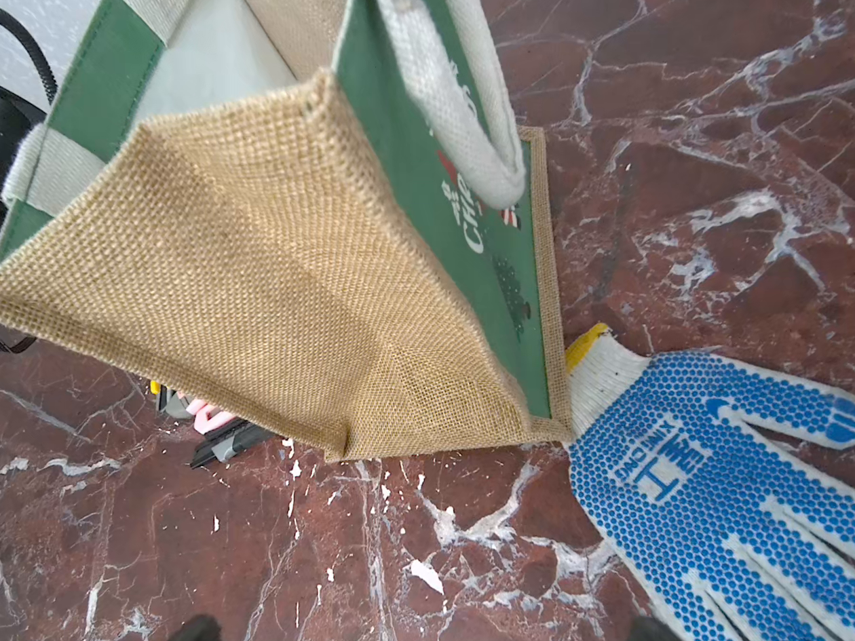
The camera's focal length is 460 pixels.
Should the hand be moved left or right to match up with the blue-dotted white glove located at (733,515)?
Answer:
Right
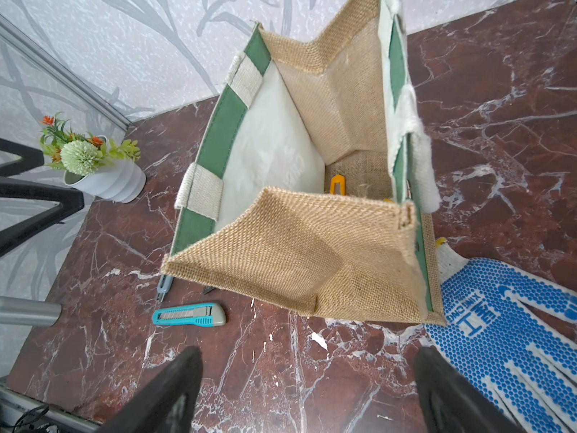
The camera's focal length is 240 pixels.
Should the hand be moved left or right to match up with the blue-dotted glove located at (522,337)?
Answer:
Right
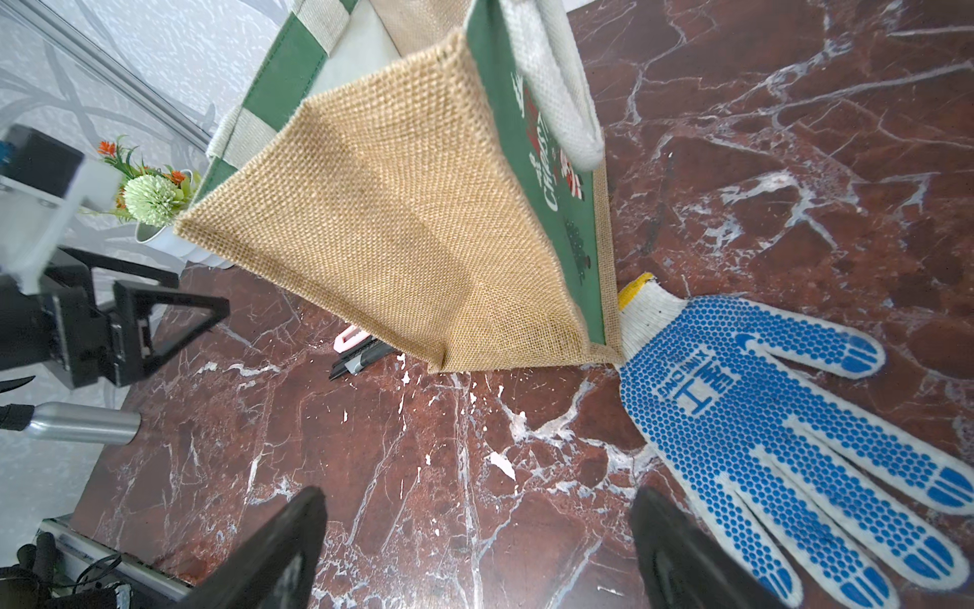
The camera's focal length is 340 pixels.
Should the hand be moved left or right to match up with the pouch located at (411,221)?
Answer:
Left
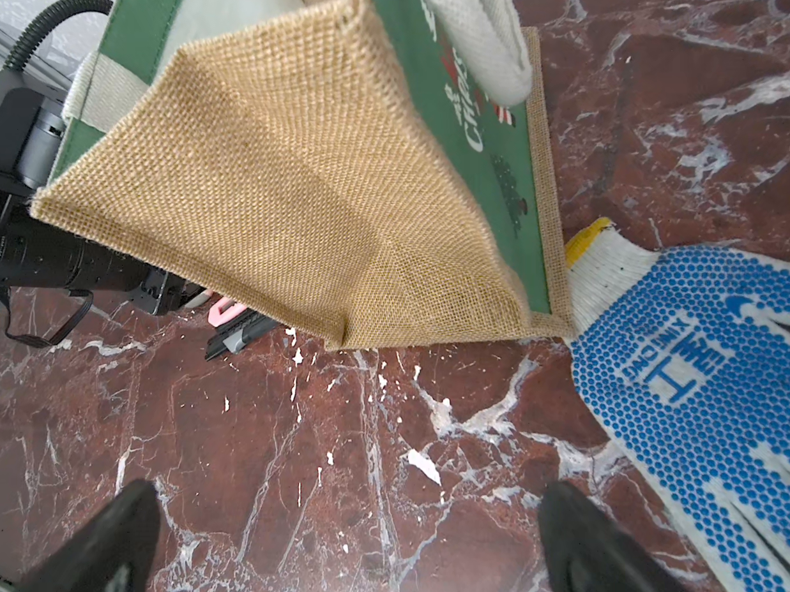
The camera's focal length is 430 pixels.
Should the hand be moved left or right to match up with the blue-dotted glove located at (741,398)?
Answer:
Right
